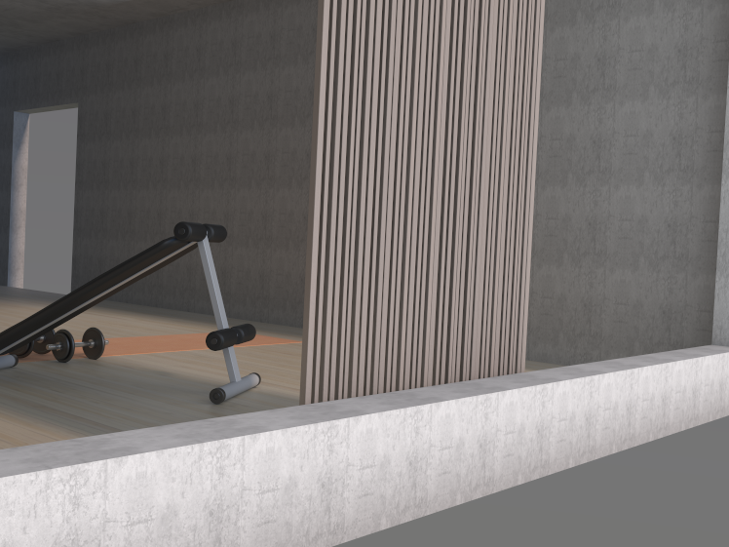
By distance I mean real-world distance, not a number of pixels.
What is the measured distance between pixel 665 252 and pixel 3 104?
27.4ft

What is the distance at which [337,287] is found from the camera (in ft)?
7.77

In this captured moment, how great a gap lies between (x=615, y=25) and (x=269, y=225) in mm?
3270

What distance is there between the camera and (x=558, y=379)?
294cm

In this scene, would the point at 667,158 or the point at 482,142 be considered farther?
the point at 667,158

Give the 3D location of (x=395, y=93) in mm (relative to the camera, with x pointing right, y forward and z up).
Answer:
(89, 2503, 523)

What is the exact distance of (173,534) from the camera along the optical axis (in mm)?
1753

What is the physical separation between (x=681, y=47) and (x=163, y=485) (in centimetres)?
423

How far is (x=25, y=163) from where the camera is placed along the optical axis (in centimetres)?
1036

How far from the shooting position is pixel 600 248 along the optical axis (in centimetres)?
522

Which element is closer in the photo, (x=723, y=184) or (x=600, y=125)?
(x=723, y=184)

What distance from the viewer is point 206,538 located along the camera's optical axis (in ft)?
5.95

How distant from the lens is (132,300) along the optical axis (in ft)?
28.0

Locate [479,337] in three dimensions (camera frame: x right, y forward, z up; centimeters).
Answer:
(38, 289, -22)

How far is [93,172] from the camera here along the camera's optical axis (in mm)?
9050

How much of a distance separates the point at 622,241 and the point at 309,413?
346cm

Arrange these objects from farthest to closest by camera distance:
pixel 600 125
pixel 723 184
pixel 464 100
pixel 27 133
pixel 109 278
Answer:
1. pixel 27 133
2. pixel 600 125
3. pixel 723 184
4. pixel 109 278
5. pixel 464 100

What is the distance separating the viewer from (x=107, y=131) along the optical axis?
29.1ft

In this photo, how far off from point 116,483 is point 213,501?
25 centimetres

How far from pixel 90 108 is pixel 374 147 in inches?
291

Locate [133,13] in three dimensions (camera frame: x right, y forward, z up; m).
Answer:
(-2.18, 8.18, 2.45)

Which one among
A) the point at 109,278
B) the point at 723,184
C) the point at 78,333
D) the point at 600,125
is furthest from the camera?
the point at 78,333

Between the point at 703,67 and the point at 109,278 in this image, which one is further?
the point at 703,67
